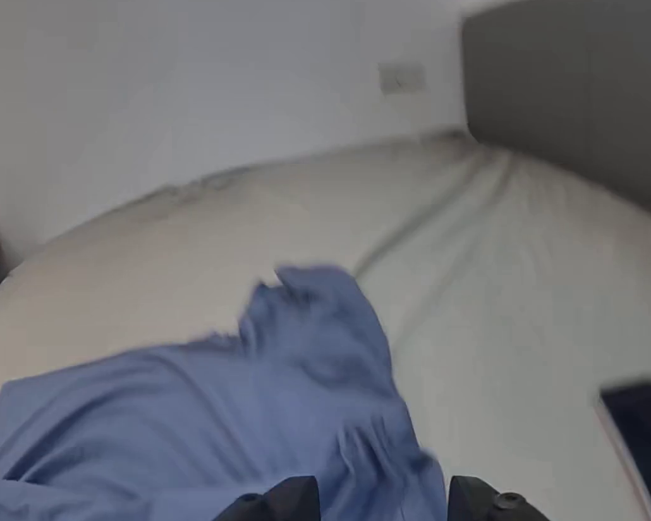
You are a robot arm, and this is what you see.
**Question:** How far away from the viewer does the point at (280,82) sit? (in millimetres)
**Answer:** 1286 mm

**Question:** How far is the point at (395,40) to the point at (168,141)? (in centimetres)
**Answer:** 94.7 cm

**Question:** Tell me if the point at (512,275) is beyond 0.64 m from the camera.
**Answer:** No

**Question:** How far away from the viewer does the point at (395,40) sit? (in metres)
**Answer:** 1.239 m

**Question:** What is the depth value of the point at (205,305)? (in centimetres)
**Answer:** 53.6 cm

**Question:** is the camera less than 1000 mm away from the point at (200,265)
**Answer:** Yes

